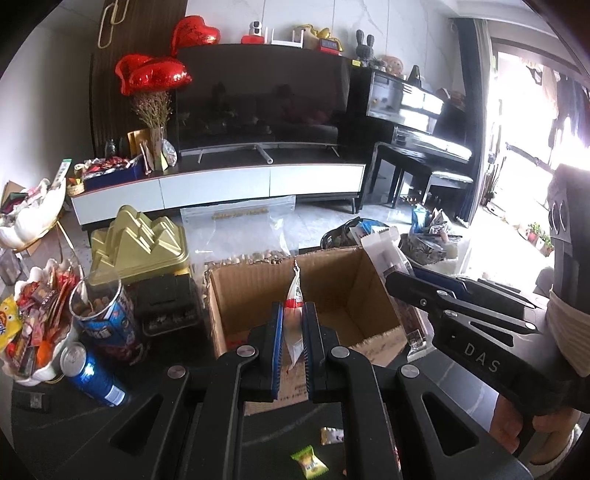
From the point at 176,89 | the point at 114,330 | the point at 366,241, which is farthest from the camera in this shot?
the point at 176,89

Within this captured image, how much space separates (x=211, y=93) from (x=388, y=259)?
57.15 inches

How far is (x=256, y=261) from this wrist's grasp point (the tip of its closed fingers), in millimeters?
157

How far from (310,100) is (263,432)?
66.06 inches

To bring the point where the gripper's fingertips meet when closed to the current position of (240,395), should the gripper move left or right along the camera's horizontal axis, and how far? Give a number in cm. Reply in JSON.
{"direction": "left", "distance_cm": 1.7}

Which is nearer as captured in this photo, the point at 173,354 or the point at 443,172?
the point at 173,354

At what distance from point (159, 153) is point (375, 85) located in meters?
1.488

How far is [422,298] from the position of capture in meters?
0.119

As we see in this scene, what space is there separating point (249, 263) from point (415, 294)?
0.648ft

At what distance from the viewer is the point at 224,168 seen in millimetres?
1144

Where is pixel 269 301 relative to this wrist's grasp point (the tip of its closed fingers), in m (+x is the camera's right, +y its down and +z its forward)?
(-0.033, 0.038, 0.192)

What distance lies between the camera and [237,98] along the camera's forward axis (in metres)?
1.159

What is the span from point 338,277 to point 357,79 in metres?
1.636

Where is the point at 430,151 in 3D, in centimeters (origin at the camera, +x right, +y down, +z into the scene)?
(105.8, -75.9, 137.7)

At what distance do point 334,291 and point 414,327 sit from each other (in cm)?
22.3

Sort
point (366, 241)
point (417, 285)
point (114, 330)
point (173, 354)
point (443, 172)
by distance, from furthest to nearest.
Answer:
point (443, 172)
point (173, 354)
point (114, 330)
point (366, 241)
point (417, 285)

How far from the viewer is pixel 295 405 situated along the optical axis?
0.878 feet

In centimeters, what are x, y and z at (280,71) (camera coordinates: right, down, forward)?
(-7.3, -114.4, 111.3)

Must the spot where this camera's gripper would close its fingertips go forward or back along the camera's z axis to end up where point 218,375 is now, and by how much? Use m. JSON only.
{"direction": "back", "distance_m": 0.068}

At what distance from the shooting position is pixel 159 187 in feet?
3.483

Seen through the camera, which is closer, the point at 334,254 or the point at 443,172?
the point at 334,254

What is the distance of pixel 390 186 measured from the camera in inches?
72.84

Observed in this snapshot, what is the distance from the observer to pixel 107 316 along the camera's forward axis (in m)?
0.208

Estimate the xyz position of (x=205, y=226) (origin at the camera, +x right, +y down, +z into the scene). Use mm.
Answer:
(-148, -41, 366)

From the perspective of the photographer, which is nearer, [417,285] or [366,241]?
[417,285]

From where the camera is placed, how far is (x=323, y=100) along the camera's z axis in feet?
4.372

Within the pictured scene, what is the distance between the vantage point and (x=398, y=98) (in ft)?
4.260
